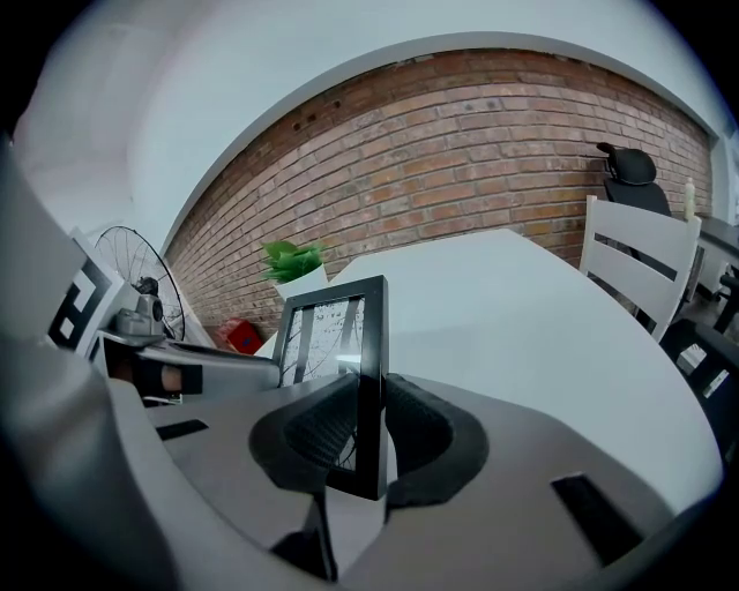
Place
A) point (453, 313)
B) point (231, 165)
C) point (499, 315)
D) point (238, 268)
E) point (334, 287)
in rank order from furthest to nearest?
point (238, 268) → point (231, 165) → point (453, 313) → point (499, 315) → point (334, 287)

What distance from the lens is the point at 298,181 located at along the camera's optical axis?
66.6 cm

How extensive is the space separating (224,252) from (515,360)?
4.863ft

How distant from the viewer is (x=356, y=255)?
0.759 m

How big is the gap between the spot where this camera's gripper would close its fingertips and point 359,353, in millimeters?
18

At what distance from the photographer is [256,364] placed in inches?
4.07

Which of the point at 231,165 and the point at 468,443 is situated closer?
the point at 468,443

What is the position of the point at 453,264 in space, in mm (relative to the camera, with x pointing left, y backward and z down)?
(-194, -378, -62)

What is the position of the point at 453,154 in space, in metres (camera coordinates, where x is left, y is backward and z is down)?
(-0.291, -0.479, -0.475)

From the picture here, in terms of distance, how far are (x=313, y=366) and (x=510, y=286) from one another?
11.76 inches

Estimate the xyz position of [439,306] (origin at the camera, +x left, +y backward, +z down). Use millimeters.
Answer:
(-110, -261, 23)

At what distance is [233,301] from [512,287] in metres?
1.678

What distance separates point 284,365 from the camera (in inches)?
5.53

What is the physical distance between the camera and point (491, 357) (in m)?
0.151

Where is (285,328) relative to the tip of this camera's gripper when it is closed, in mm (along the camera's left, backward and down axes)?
(72, -48, -18)

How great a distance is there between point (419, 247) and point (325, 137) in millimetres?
579

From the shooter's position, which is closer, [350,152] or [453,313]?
[453,313]

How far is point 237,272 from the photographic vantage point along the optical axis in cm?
105.5

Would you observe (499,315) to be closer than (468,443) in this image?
No

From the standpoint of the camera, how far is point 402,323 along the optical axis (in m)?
0.253

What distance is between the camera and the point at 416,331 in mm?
228

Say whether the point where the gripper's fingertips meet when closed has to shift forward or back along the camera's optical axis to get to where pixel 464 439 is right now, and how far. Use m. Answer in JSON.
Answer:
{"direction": "back", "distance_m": 0.062}

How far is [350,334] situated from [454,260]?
1.198 feet

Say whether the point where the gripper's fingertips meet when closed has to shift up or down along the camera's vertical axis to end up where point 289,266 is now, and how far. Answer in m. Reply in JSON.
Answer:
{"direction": "up", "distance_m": 0.100}

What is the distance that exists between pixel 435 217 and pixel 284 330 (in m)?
0.635

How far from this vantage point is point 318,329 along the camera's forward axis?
144mm

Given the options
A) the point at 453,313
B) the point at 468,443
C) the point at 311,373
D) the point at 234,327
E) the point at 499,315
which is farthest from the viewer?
the point at 234,327
